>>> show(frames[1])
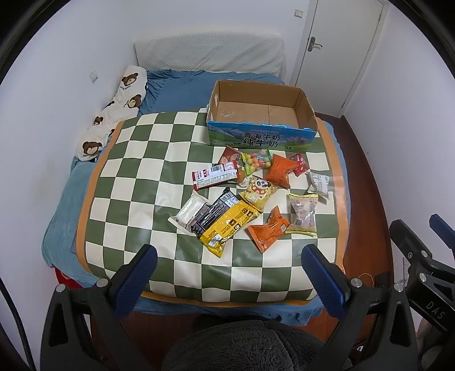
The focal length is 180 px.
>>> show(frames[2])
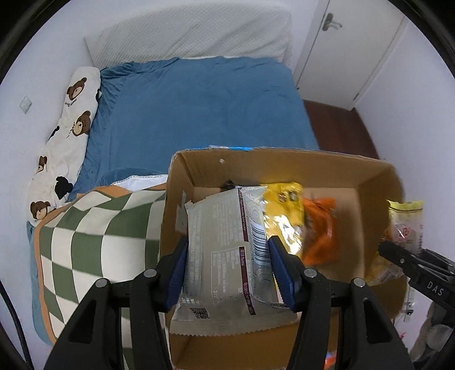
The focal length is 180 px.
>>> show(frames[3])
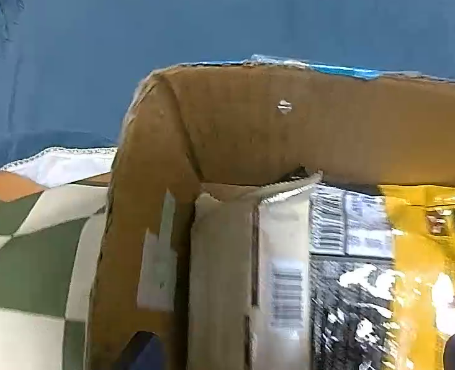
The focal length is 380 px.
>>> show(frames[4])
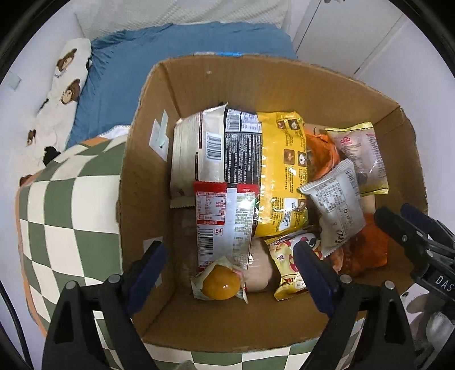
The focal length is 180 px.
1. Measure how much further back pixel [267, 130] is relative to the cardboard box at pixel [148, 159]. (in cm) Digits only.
4.3
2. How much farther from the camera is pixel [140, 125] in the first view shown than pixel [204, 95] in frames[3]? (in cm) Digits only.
40.7
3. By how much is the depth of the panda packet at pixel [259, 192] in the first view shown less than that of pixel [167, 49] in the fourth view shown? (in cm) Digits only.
21.3
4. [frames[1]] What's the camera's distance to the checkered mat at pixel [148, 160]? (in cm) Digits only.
50.7
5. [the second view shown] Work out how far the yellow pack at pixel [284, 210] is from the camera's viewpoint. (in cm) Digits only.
23.9
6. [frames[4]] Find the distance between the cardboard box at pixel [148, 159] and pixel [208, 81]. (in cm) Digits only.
10.5
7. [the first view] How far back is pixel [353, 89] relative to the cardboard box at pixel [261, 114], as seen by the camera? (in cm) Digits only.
81.2
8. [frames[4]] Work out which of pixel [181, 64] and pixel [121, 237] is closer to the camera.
pixel [121, 237]
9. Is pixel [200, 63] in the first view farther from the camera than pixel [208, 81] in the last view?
yes
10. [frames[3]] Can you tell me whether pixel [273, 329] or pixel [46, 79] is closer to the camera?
pixel [273, 329]
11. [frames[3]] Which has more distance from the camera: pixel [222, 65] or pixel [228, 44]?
pixel [228, 44]
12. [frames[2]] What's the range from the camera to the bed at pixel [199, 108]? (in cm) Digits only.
79.6
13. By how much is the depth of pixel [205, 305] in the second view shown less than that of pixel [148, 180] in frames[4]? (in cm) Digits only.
6.5
